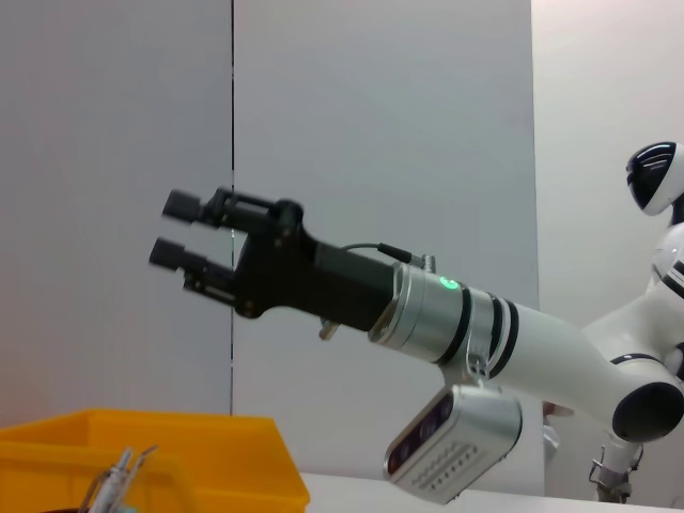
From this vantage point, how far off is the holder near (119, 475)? Depth: 360 millimetres.
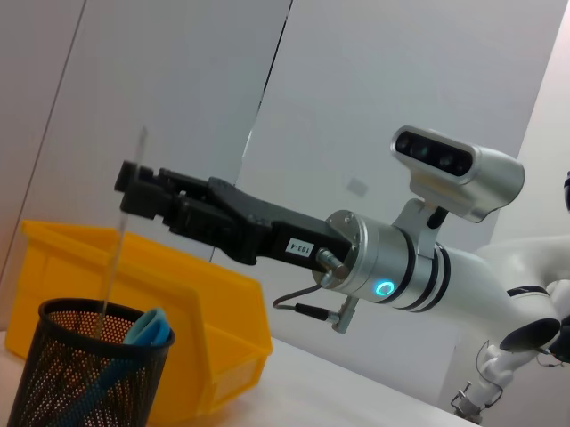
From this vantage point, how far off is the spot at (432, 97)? Depth: 814 millimetres.
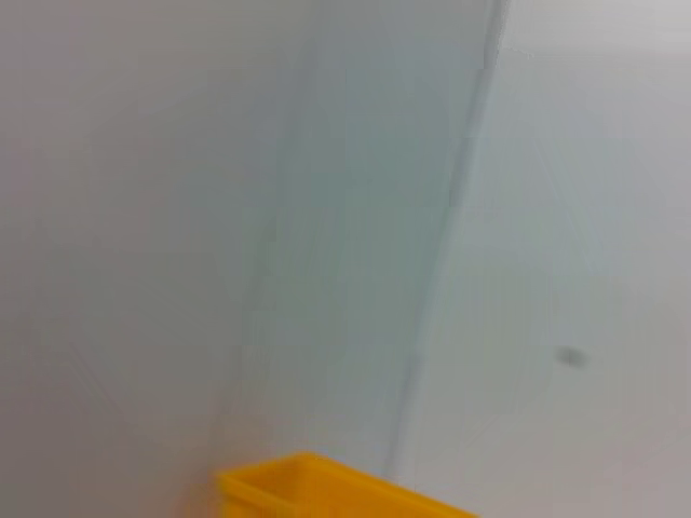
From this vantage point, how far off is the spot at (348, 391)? Depth: 768 millimetres.
